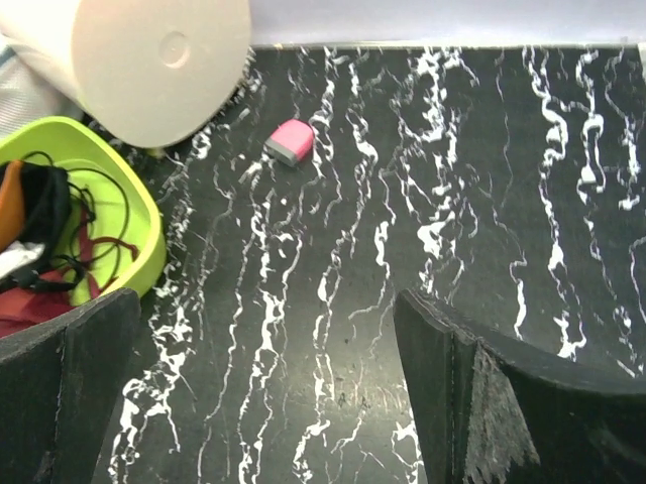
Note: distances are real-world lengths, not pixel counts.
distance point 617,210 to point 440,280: 0.20 meters
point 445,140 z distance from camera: 0.54 meters
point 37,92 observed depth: 0.51 meters
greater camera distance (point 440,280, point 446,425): Point 440,280
